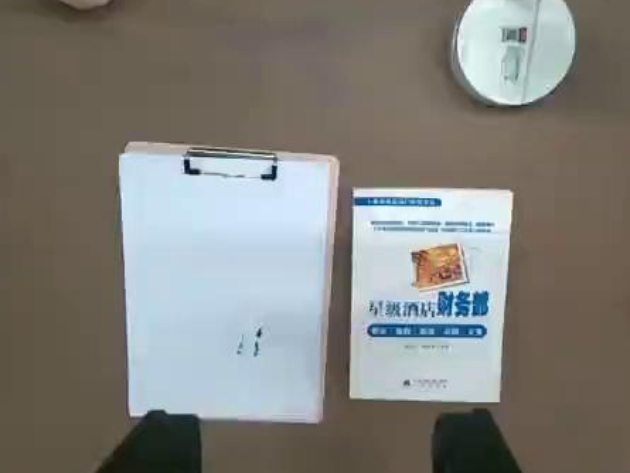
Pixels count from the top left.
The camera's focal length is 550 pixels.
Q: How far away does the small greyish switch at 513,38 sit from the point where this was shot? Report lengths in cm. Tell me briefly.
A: Depth: 52.6 cm.
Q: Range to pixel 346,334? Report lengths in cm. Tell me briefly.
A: 61.5 cm, roughly.
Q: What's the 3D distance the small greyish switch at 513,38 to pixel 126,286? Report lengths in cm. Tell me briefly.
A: My estimate is 47.7 cm.
